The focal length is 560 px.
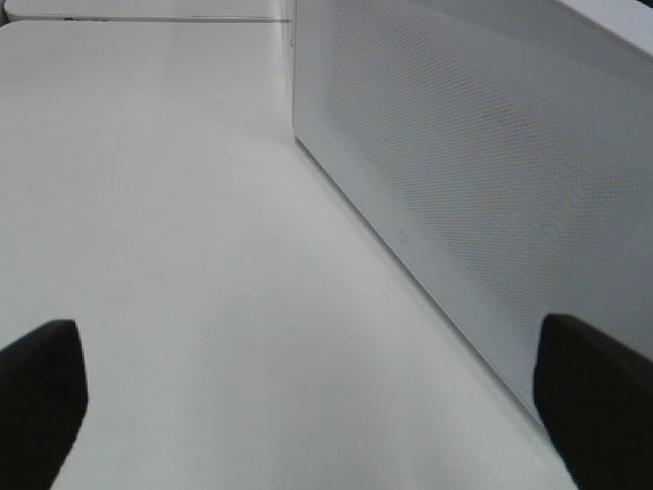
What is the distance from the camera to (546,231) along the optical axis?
0.965 feet

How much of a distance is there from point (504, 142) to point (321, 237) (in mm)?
200

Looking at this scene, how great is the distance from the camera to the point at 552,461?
1.173 ft

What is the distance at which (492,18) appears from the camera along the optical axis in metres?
0.271

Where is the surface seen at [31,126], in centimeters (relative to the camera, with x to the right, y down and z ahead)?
(-28.9, -11.6, 54.3)

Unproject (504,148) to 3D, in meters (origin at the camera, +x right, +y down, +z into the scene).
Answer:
(0.094, -0.051, 0.298)

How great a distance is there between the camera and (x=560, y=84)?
0.824ft

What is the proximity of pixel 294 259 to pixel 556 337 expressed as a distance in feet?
1.120

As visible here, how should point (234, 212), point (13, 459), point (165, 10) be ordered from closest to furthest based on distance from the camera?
point (13, 459)
point (234, 212)
point (165, 10)

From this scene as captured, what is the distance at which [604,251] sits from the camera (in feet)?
0.872

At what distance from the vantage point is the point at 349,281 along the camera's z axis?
0.436 metres

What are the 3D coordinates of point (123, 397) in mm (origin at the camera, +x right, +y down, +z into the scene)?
(-133, 99, 374)

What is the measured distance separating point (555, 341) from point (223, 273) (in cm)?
34.7

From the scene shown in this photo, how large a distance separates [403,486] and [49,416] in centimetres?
28.1

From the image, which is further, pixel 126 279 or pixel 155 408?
pixel 126 279

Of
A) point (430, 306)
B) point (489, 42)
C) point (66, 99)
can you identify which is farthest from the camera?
point (66, 99)

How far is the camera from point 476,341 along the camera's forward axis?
1.314 feet

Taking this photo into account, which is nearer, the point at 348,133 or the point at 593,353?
the point at 593,353

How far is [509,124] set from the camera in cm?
28.8

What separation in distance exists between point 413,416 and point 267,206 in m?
0.211

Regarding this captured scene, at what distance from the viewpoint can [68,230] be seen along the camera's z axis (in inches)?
18.17

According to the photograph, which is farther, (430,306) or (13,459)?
(430,306)

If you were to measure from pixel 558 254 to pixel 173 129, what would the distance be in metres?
0.387
